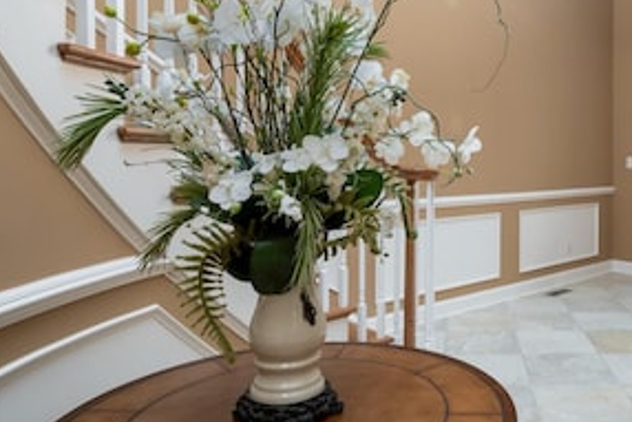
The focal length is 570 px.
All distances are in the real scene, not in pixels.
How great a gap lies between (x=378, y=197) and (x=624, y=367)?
267 centimetres

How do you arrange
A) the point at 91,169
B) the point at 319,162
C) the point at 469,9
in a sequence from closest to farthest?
the point at 319,162
the point at 91,169
the point at 469,9

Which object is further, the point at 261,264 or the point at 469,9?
the point at 469,9

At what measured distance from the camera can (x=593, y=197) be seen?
4.99m

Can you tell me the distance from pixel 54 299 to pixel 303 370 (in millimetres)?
631

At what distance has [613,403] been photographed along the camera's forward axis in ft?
8.42

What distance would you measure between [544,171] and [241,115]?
13.4ft

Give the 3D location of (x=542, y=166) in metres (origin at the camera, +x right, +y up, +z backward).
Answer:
(1.95, 0.38, -4.60)

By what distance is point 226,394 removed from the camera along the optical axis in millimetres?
1280

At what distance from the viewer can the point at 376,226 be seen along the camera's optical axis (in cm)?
100

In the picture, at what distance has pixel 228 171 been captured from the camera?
98 centimetres

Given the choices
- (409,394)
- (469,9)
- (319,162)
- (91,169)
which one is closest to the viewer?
(319,162)

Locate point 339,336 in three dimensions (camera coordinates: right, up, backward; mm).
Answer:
(127, -522, -2492)

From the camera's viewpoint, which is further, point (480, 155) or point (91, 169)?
point (480, 155)

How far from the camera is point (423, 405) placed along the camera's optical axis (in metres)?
1.12

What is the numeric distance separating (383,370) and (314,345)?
0.99 feet

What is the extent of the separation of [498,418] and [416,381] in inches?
9.3

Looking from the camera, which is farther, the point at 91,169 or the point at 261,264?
the point at 91,169

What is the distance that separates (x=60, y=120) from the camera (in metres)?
1.41

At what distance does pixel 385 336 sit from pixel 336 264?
496mm

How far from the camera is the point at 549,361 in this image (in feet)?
10.4

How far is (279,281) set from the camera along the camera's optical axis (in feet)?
3.29

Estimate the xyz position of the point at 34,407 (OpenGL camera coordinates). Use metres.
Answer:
(-0.57, -0.42, -1.47)
